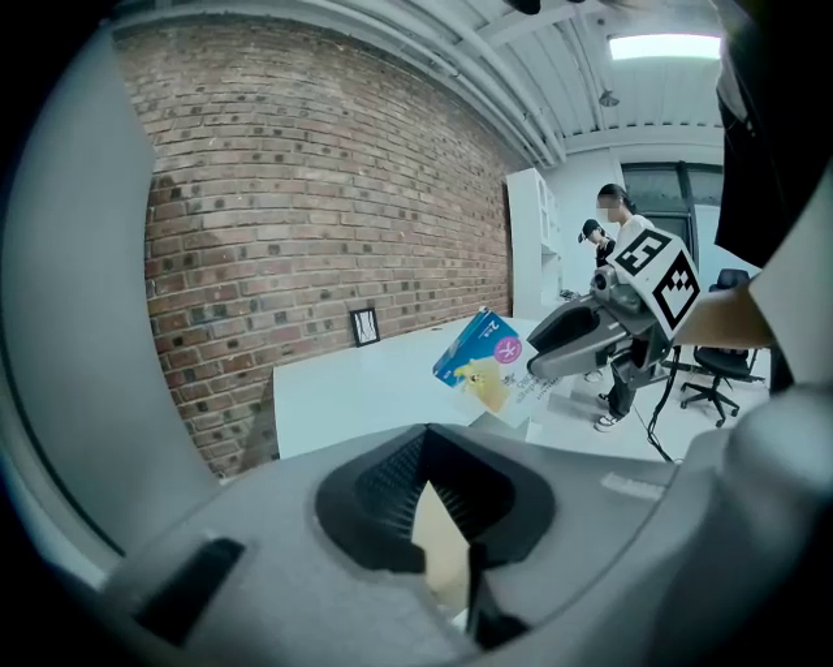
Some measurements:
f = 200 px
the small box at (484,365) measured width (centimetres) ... 9.0
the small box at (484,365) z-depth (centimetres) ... 19.5
